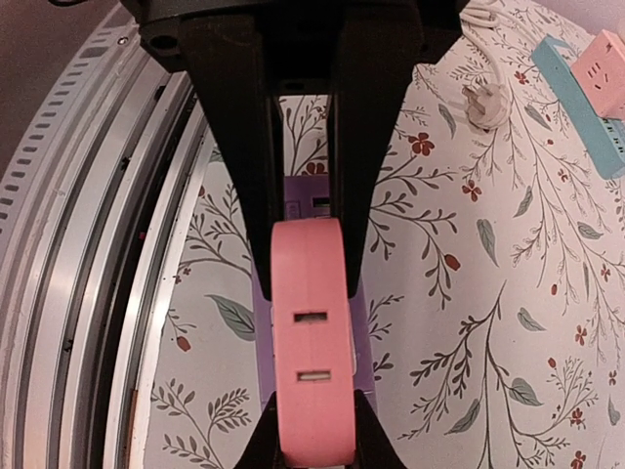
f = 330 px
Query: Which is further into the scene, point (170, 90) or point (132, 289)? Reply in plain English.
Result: Point (170, 90) lies farther out.
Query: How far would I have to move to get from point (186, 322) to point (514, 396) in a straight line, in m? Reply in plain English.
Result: Approximately 0.193 m.
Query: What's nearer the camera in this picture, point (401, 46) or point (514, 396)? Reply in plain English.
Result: Point (401, 46) is closer.
